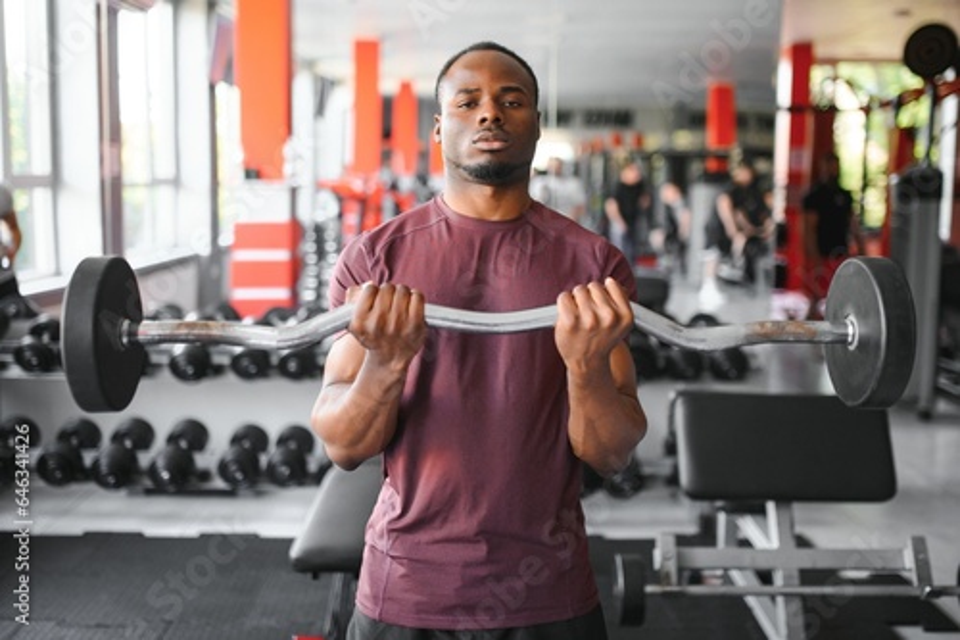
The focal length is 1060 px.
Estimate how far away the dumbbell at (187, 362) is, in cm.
349.2
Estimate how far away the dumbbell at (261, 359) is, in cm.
355.3
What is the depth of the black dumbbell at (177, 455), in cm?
337.1
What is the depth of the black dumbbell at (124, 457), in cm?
331.8
